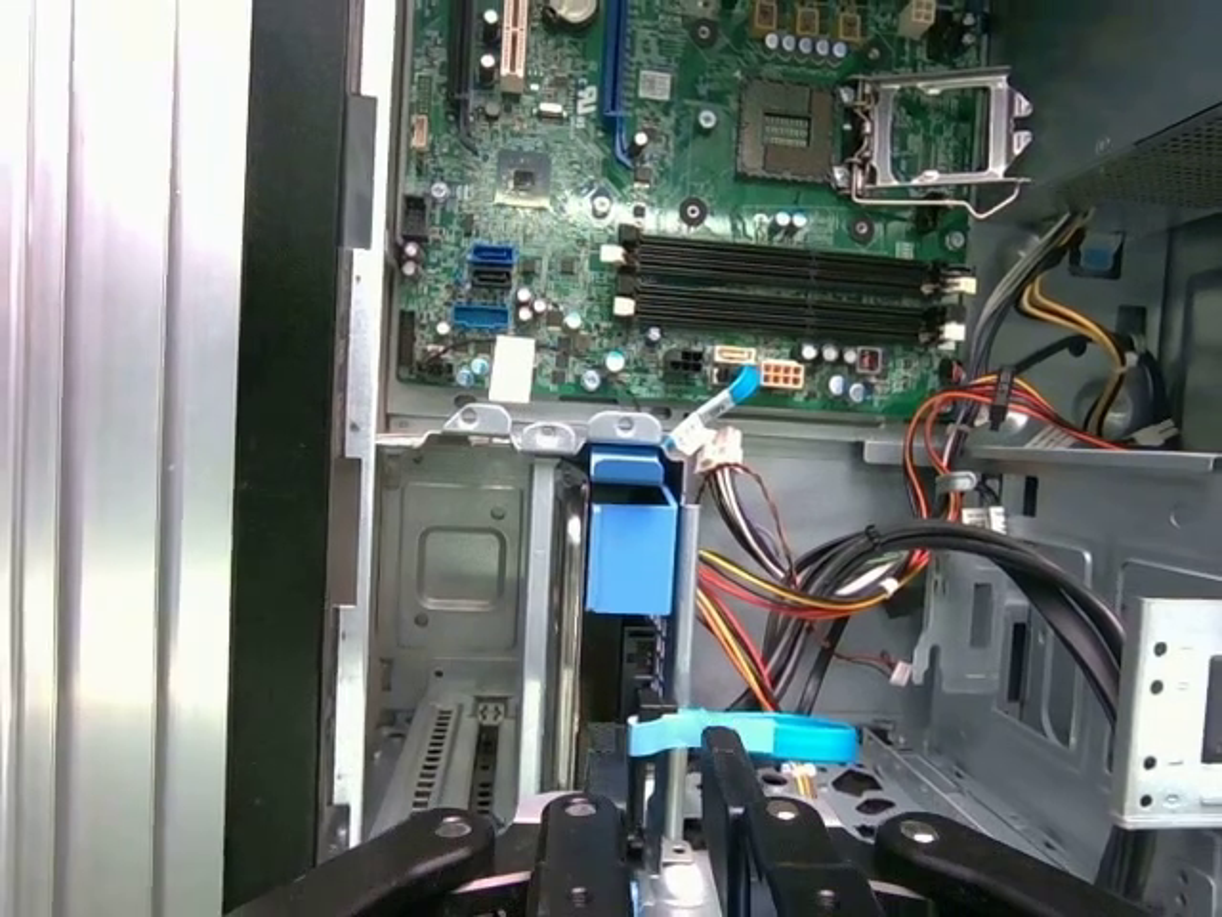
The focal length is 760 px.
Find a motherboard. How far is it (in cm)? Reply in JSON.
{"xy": [646, 195], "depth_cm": 31.7}
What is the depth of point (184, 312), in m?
0.314
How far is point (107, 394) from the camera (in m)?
0.312
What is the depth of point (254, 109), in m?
0.150
